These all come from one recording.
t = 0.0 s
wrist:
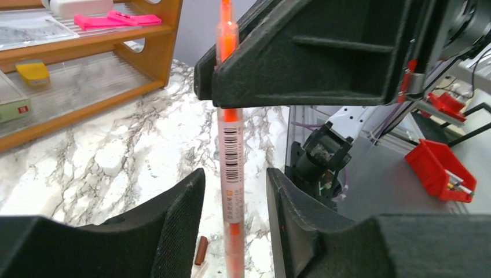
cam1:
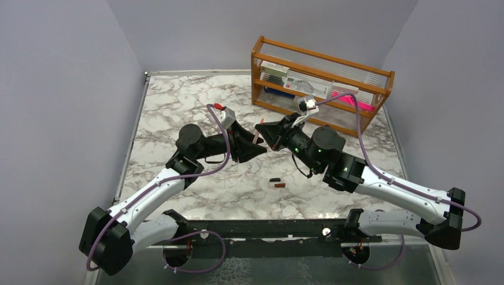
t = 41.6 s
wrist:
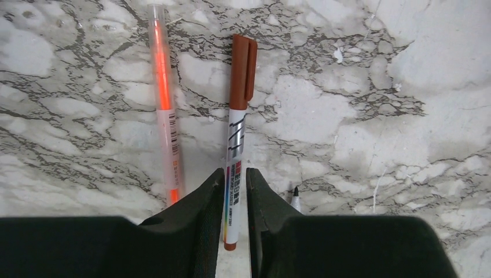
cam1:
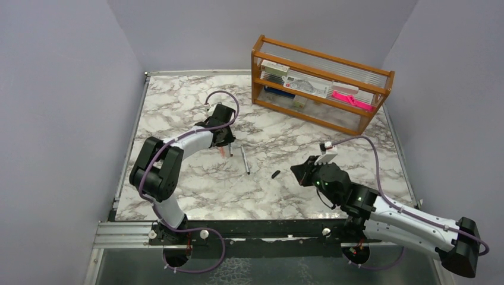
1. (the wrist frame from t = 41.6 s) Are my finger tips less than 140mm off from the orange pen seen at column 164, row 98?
Yes
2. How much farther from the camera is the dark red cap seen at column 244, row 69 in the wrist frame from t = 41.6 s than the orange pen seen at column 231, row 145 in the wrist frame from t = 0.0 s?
44mm
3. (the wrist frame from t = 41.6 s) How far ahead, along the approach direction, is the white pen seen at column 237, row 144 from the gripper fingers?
15mm
